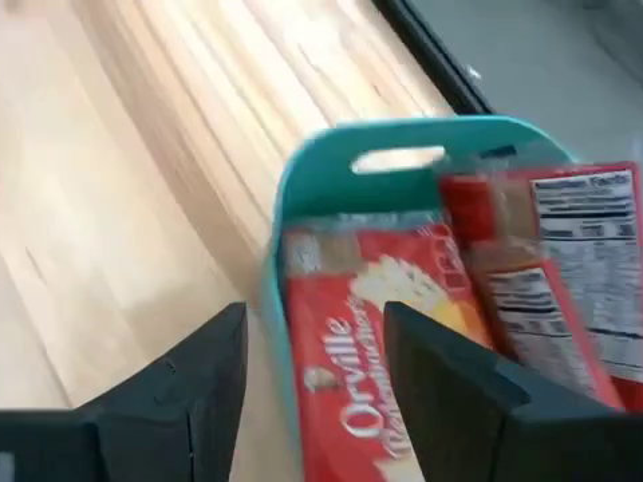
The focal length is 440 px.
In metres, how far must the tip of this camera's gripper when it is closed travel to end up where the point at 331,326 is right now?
0.091

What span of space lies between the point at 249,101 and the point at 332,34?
0.121 m

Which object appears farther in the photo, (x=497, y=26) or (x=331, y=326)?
(x=497, y=26)

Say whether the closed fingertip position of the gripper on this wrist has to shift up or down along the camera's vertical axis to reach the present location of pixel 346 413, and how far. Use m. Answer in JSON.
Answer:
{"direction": "down", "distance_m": 0.055}

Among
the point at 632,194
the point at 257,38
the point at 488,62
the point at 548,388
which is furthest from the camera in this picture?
the point at 488,62

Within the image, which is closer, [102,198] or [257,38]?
[102,198]

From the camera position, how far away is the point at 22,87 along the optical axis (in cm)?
27.0

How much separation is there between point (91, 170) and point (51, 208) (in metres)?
0.035

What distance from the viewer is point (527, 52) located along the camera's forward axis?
1.995 m

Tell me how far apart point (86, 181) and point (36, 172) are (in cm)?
3.0

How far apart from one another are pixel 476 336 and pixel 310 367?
0.088m

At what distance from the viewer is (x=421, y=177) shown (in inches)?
10.43

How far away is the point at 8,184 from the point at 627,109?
8.355 feet

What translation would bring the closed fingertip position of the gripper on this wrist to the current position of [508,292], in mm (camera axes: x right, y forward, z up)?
(91, 111, -6)

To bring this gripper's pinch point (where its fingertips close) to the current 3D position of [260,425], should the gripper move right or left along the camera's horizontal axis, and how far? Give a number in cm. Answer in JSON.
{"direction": "left", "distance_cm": 3.6}

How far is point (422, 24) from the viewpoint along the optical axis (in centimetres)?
43.1

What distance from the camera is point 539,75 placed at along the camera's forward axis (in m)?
1.964

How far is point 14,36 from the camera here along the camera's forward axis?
279 millimetres

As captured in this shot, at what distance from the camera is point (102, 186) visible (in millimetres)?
268

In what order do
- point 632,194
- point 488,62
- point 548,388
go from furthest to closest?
point 488,62 → point 632,194 → point 548,388

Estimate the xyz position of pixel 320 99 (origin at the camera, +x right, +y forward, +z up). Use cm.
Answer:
(-0.1, 36.6, 11.9)

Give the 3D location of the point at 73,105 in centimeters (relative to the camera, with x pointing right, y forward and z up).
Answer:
(-16.9, 27.9, 9.3)

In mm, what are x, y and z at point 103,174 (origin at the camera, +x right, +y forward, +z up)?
(-143, 271, 44)

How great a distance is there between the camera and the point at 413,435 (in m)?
0.090

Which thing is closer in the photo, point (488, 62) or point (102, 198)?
point (102, 198)

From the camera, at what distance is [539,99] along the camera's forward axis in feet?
6.225

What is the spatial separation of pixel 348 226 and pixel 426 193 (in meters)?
0.078
